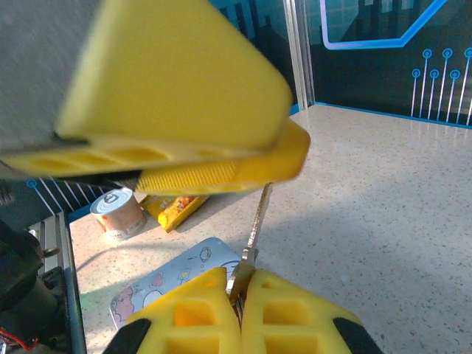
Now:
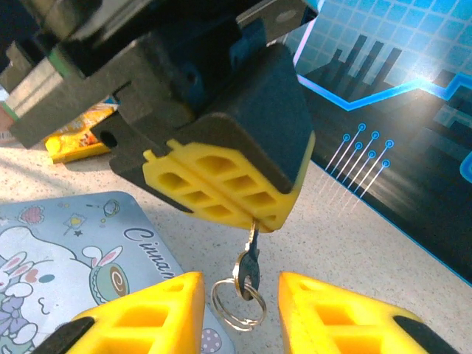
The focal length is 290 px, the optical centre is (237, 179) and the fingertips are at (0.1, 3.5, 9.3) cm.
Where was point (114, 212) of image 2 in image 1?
[208, 256]
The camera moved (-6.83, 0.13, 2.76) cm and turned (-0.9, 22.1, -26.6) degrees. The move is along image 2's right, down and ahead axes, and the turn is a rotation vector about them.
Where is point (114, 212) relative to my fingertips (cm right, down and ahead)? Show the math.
In image 1: (208, 256)
Lens distortion: small
Corrected for the turn = (208, 256) rotated by (0.9, -22.1, 26.6) degrees = (51, 210)
Parallax in x = 51 - 114 = -63 px
Pixels from centre = 51 - 237 = -186 px
Depth = (focal length * move right - pixels from centre * move ahead) / parallax = (290 * (-6.83) - (-186) * 2.76) / (-63) = (-1980.7 - (-513.36)) / (-63) = -1467.34 / (-63) = 23.3 cm
Right of the camera = (x - centre x) * depth / focal length = (114 - 237) * 23.3 / 290 = -9.9 cm
Down from the camera = (y - centre y) * depth / focal length = (212 - 179) * 23.3 / 290 = 2.7 cm
From the fingertips = (right, down, depth) - fingertips = (-9.9, 2.7, 23.3) - (0.1, 3.5, 9.3) = (-10.0, -0.8, 14.0) cm
If I closed now, would that point be between the fingertips? no
